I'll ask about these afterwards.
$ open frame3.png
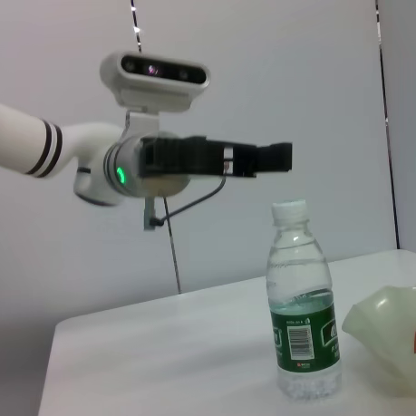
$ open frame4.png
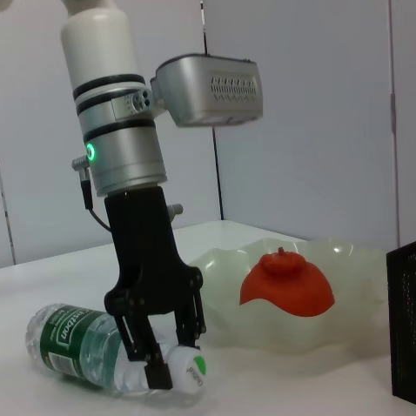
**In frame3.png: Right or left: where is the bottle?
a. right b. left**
a

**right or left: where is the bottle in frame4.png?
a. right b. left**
b

